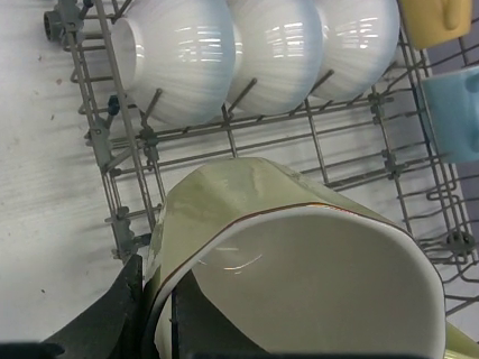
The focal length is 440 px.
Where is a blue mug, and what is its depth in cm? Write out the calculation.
Position in the image: (463, 98)
Endpoints: (455, 72), (474, 161)
Size in pixels = √((474 − 455)² + (161 − 72)²) = 91 px
Real size ≈ 10.2 cm
Distance from the camera = focal length × real size ÷ size in pixels = 440 × 10.2 ÷ 91 = 49.3 cm
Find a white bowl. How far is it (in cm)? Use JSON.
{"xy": [172, 40], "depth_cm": 31.4}
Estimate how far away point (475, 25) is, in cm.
58.8
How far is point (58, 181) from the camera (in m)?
0.41
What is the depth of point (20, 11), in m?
0.40
